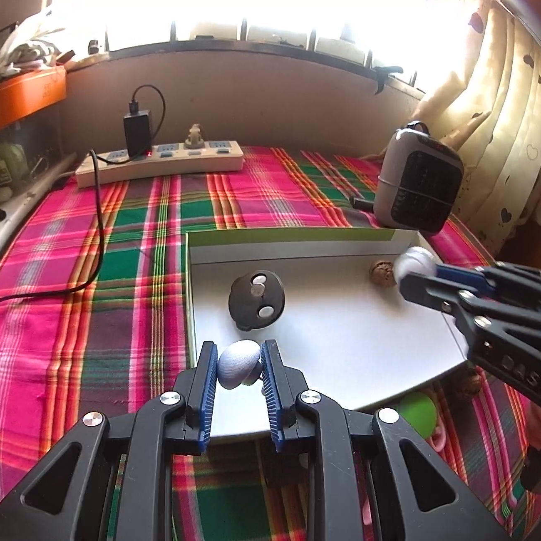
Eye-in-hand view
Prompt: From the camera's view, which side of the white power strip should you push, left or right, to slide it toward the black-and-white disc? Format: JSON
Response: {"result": "left"}

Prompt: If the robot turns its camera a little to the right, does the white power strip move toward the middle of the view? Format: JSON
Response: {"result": "no"}

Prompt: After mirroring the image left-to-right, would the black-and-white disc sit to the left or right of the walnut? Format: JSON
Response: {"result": "right"}

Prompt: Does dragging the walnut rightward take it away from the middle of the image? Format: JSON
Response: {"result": "yes"}

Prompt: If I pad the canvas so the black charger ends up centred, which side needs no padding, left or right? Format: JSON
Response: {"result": "right"}

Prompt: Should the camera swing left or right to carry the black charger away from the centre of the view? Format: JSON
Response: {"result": "right"}

